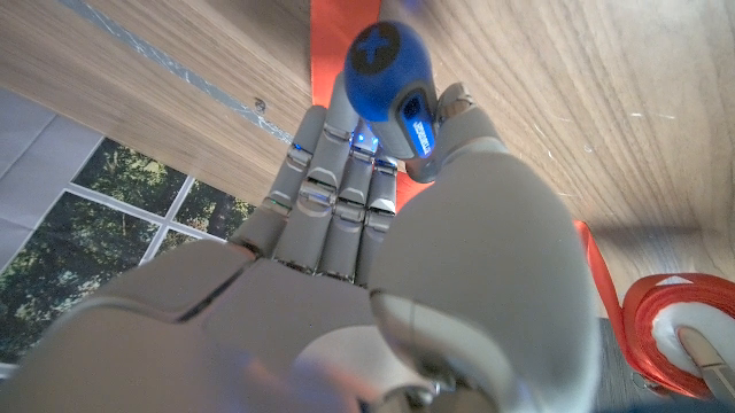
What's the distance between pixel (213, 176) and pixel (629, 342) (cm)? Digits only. 55.8
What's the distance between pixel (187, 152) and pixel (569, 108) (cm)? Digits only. 43.0
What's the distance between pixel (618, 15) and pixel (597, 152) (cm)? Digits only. 10.1
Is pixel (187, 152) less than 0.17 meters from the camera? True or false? False
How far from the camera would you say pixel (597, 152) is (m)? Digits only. 0.196
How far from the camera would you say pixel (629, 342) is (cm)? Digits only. 24.9
